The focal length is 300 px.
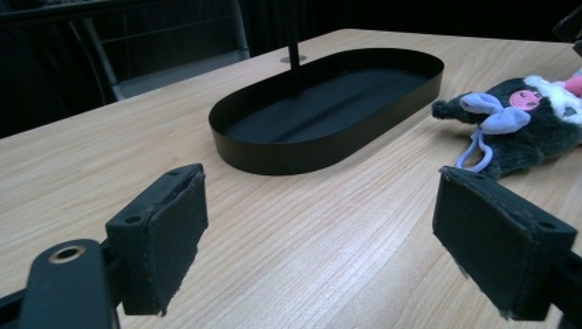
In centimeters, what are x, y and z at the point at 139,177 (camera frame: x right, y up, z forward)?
(-13.7, -1.1, 26.8)

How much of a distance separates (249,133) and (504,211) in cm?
26.4

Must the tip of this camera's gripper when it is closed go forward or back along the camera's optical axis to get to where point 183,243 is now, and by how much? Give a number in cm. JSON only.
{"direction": "back", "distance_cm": 3.3}

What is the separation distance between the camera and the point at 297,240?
0.188 m

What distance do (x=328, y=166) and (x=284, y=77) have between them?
0.555 ft

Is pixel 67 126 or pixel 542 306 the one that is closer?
pixel 542 306

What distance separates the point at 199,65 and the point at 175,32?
0.705ft

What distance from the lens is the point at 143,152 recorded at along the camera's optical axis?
306mm

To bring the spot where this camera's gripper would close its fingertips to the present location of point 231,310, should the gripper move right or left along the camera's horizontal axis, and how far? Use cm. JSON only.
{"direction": "left", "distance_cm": 4.1}

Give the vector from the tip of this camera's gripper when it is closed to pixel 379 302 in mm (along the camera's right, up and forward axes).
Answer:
(35, -62, 35)

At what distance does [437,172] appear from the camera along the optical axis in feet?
0.752

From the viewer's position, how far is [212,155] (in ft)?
0.937

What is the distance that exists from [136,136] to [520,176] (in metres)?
0.369

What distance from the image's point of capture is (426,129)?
0.928ft

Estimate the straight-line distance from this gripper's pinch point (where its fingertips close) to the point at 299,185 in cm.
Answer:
12.1

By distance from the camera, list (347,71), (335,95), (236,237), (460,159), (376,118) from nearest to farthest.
(236,237) → (460,159) → (376,118) → (335,95) → (347,71)

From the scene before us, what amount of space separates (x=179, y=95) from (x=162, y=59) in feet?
4.770

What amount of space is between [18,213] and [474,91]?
1.527ft

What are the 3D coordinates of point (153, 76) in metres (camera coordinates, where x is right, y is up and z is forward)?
(-0.783, 0.504, 1.681)

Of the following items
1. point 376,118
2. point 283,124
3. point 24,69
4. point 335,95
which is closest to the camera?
point 376,118

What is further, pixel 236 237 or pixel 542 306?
pixel 236 237

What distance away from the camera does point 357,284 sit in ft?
0.518

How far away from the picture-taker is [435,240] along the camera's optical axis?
176mm

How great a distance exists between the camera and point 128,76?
1621 mm

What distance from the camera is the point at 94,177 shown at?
27.6 cm

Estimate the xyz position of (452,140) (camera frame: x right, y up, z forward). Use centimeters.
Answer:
(14.3, 2.2, 26.3)
